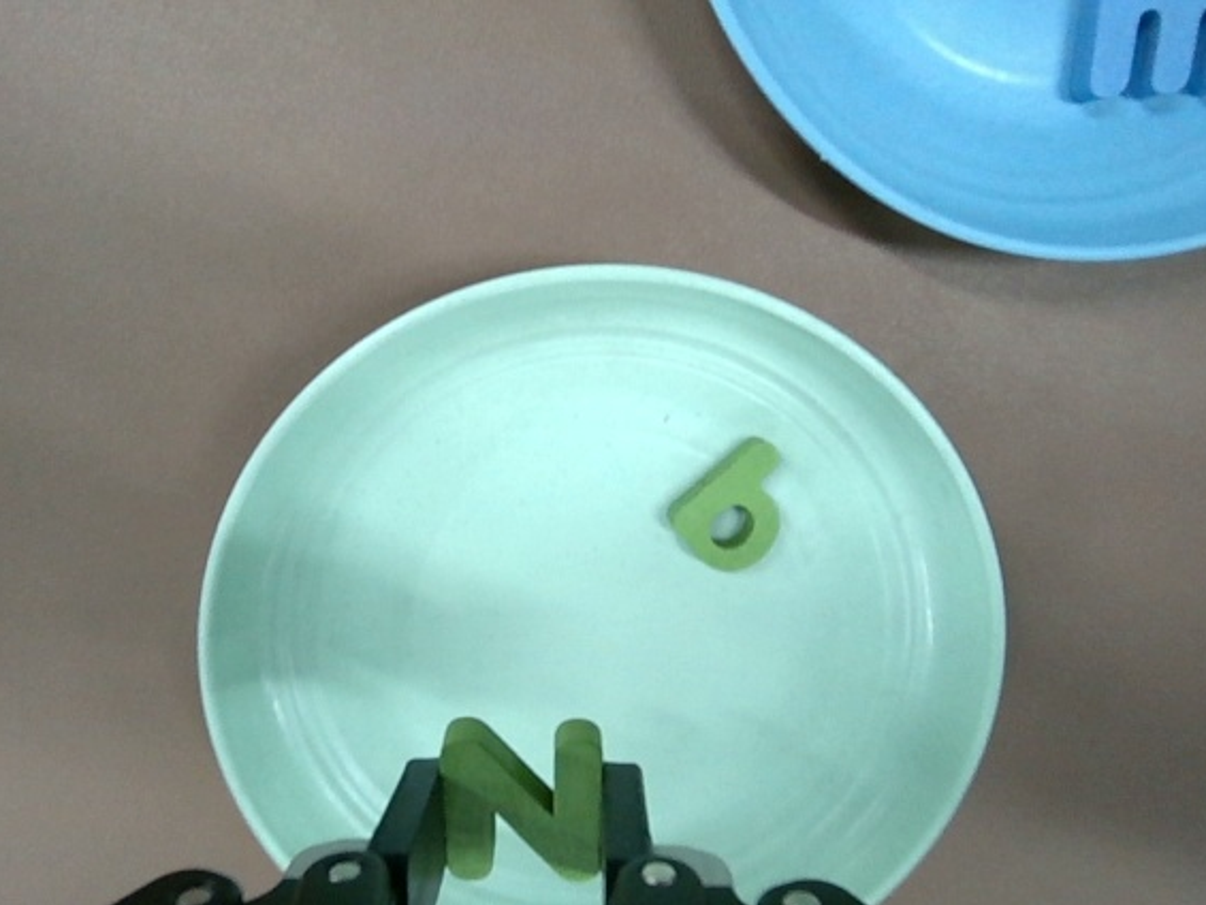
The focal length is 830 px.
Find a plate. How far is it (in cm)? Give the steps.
Location: (447, 543)
Edge pixels: (214, 546), (1002, 606)
Span in the image = √((1002 - 214)² + (606 - 546)²) = 790 px
Actual span ≈ 18.8 cm
Depth = focal length × actual span / span in the image = 830 × 18.8 / 790 = 19.8 cm
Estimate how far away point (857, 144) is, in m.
0.185
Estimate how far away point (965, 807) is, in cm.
24.6
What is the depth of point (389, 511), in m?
0.210
